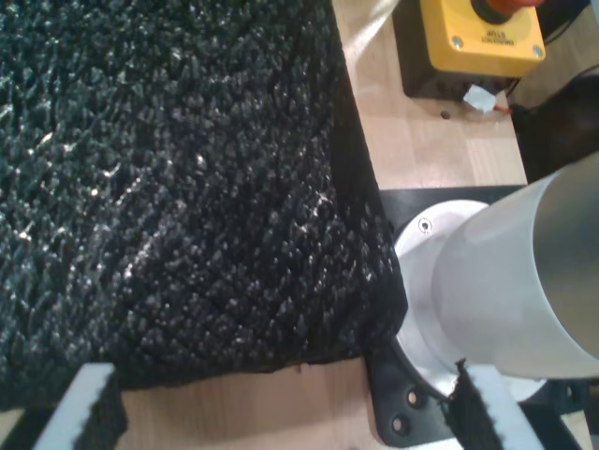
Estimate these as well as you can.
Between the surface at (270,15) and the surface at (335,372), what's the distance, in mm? 187
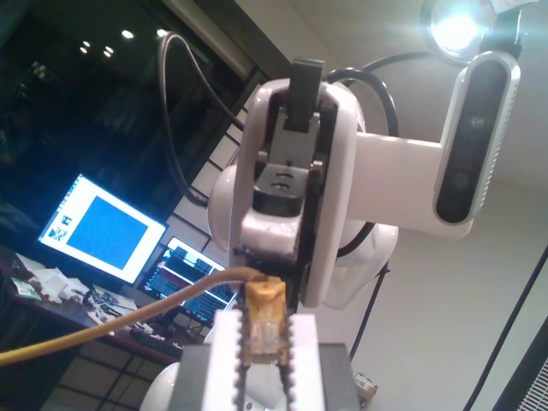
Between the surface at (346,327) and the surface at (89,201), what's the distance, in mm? 1695
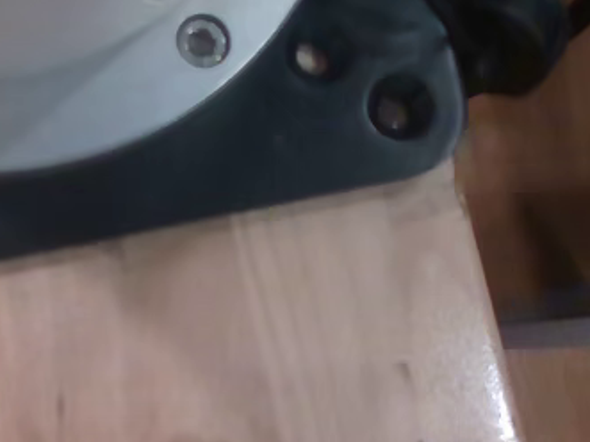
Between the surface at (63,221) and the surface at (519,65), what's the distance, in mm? 87
